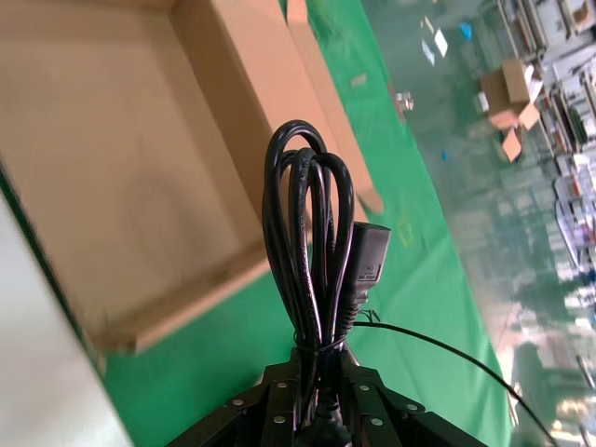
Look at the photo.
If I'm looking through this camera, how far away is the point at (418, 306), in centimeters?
52.9 centimeters
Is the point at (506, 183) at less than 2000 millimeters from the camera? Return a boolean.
False
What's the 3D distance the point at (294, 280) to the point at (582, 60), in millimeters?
7014 millimeters
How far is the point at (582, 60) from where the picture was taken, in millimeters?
5264 millimeters
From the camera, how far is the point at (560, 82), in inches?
213.7 inches
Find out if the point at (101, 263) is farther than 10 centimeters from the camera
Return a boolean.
True
